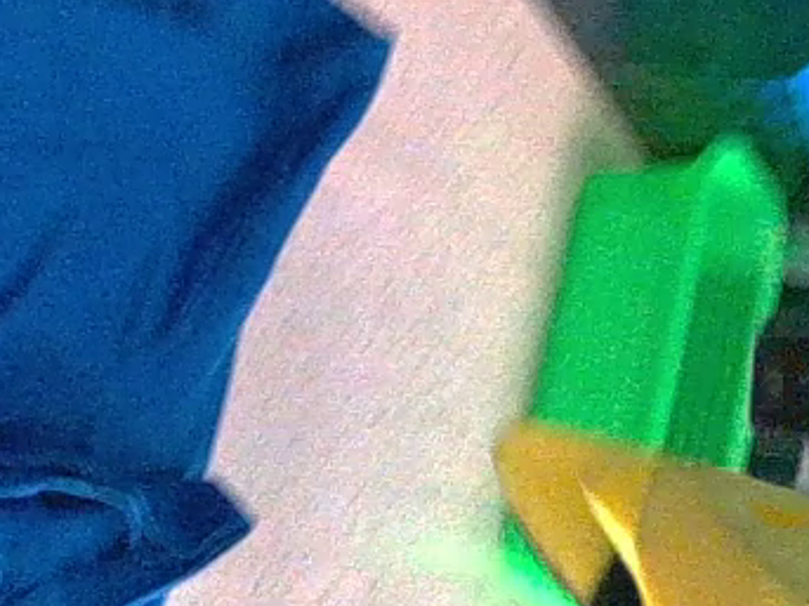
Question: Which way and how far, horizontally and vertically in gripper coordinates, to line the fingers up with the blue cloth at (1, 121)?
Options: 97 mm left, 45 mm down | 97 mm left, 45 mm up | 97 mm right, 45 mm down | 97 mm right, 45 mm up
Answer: 97 mm left, 45 mm down

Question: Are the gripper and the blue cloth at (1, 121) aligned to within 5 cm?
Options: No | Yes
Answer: No

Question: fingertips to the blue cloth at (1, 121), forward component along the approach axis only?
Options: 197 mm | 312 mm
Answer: 197 mm

